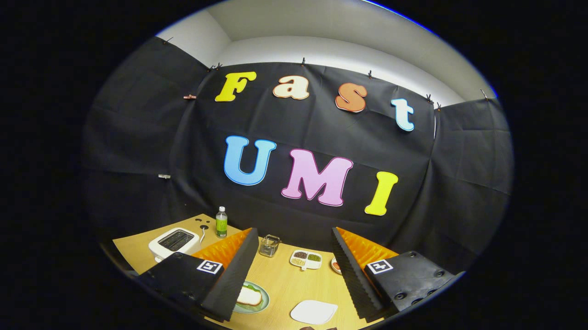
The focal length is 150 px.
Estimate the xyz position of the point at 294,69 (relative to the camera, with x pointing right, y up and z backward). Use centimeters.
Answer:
(-2.4, 82.0, -82.7)

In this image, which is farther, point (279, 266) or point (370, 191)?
point (370, 191)

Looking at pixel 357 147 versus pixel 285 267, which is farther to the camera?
pixel 357 147

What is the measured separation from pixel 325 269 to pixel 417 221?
0.68 m

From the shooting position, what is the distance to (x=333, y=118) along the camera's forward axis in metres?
0.79

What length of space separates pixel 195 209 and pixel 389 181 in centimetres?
130.1

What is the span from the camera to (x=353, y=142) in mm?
773

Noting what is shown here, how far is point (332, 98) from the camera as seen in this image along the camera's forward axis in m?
0.79

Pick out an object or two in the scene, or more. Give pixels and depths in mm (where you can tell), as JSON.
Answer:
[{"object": "bare white tray", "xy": [313, 312]}, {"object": "green bottle", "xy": [222, 222], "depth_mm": 645}, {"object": "little wire basket", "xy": [269, 246]}, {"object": "wooden tabletop", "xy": [285, 283]}, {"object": "white toaster", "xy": [175, 241]}, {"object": "green plate", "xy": [264, 301]}]

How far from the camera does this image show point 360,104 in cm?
77.7

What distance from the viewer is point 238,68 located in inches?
34.58

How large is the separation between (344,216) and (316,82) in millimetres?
951

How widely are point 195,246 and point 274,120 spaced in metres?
0.81

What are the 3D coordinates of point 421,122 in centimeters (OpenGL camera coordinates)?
(86.0, 39.0, -72.3)

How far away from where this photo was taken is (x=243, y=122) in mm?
846

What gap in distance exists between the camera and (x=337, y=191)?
775mm

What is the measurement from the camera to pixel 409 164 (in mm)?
733
